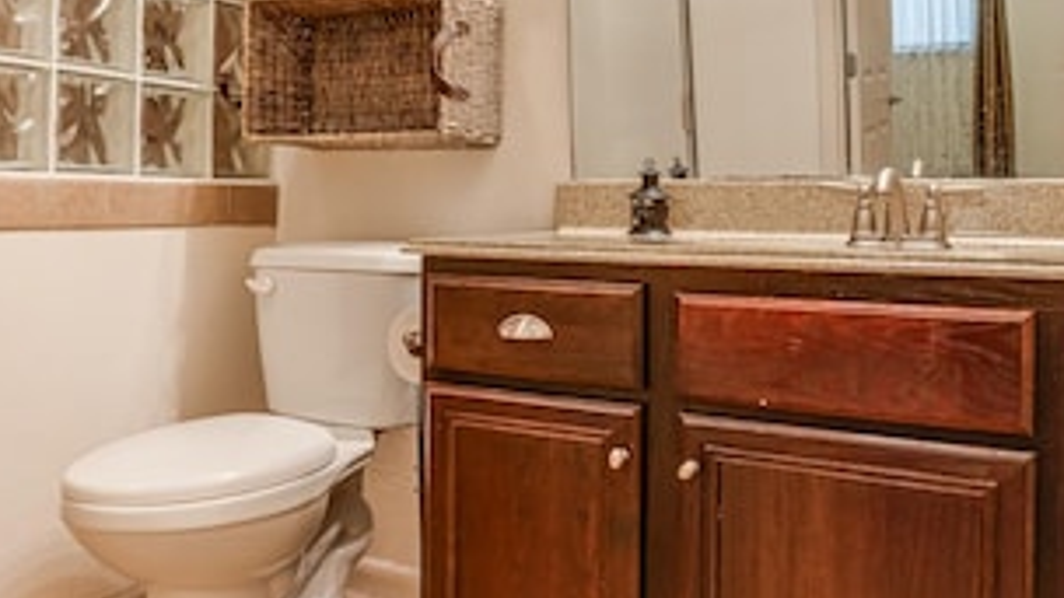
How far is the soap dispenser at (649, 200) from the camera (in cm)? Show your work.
Edge pixels: (649, 160), (649, 239)
Actual span: about 14.2 cm
Span in pixels = 239 - 160 = 79 px
Focal length: about 1050 px
Depth = focal length * actual span / span in pixels = 1050 * 14.2 / 79 = 188.7 cm
